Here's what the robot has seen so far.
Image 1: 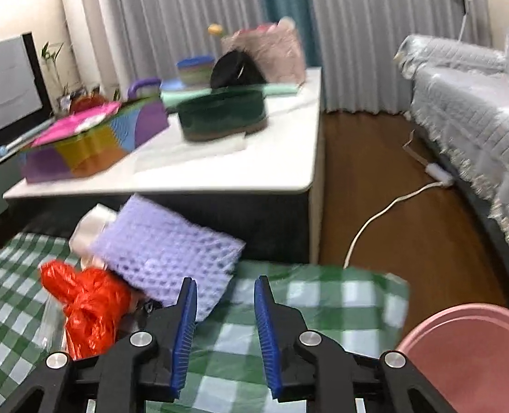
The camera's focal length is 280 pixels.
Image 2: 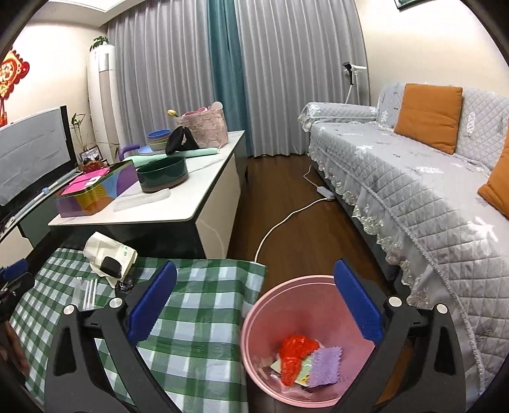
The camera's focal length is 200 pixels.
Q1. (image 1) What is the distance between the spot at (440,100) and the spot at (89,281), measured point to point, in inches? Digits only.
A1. 50.4

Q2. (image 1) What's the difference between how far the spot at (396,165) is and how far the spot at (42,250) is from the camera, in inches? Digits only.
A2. 30.5

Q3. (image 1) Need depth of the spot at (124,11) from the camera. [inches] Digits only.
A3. 69.0

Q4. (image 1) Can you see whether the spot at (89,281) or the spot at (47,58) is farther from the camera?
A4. spot at (47,58)

